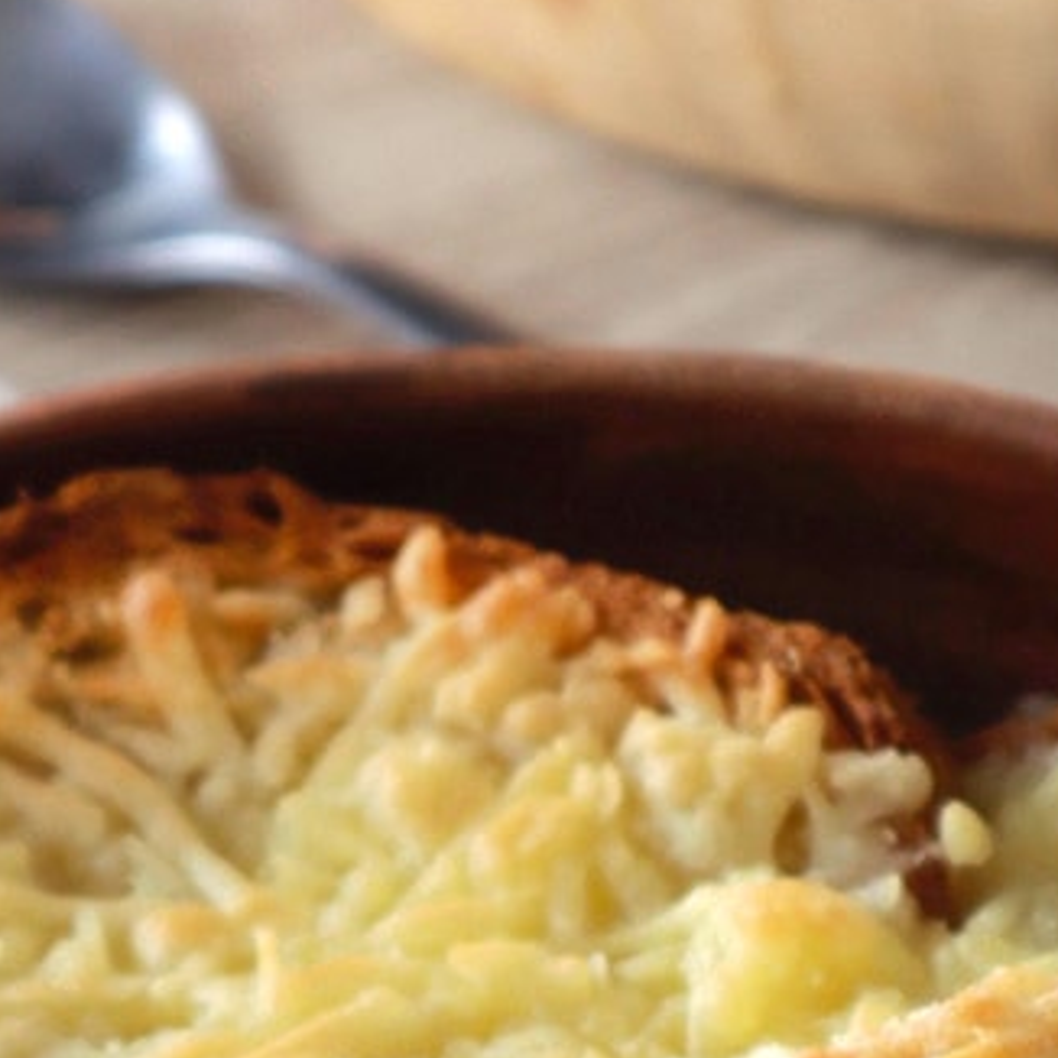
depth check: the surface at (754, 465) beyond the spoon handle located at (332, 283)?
no
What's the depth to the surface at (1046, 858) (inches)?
approximately 16 in
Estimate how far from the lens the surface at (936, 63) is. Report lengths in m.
approximately 0.52 m
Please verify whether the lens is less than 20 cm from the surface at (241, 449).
no
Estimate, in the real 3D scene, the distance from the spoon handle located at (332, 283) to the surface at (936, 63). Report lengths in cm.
approximately 6 cm
